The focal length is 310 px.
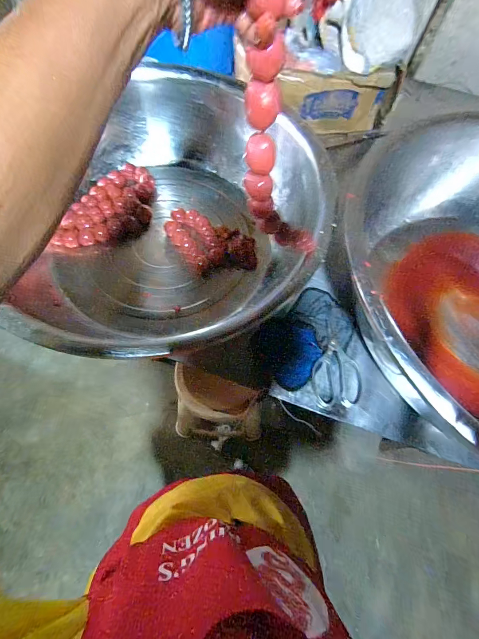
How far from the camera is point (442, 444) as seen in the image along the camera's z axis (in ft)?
1.755

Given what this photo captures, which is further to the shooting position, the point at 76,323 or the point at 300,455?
the point at 300,455

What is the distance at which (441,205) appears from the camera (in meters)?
0.714

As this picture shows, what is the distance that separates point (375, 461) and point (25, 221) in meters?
1.383

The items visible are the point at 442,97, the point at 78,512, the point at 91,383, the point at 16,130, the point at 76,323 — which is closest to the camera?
the point at 16,130

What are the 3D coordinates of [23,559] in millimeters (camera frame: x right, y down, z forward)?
(-709, 789, 1007)

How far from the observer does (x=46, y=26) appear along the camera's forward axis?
0.502 ft

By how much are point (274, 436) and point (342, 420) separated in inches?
29.11

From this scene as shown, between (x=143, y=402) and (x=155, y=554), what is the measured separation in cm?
100.7

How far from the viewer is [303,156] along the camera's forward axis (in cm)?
57.5

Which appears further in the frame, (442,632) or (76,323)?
(442,632)

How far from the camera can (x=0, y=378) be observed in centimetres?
122.4

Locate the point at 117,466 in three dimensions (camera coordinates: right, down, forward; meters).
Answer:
(-0.469, 0.565, 1.181)

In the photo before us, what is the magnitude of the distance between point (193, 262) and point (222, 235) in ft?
0.308

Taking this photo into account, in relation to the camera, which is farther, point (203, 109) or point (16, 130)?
point (203, 109)

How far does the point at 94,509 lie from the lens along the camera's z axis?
1.110 metres

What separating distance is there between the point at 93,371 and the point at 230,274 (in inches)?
36.60

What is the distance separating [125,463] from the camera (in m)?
1.187

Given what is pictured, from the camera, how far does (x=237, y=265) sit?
684mm

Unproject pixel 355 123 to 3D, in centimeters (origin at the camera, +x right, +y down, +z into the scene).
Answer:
(33.2, -56.0, 87.6)

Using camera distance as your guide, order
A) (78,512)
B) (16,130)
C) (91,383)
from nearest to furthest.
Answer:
1. (16,130)
2. (78,512)
3. (91,383)

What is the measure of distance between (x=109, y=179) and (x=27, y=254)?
2.125 ft

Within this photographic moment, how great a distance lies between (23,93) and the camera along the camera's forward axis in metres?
0.152
